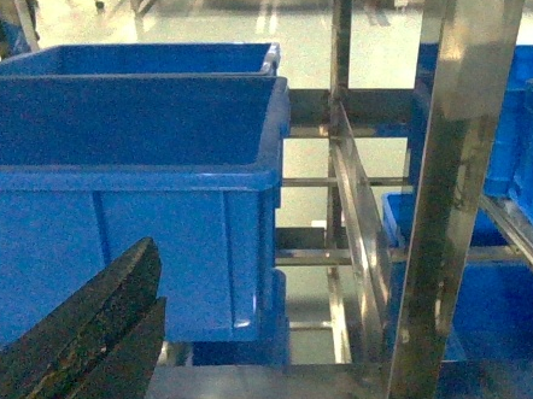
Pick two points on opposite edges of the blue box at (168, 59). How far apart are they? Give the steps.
Actual span ~ 49.0 cm
Edges: (2, 60), (279, 59)
Span in the image = sqrt((279 - 2)**2 + (60 - 59)**2) = 277 px
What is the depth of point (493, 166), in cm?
67.2
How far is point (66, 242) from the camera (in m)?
0.394
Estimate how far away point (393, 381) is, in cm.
37.9
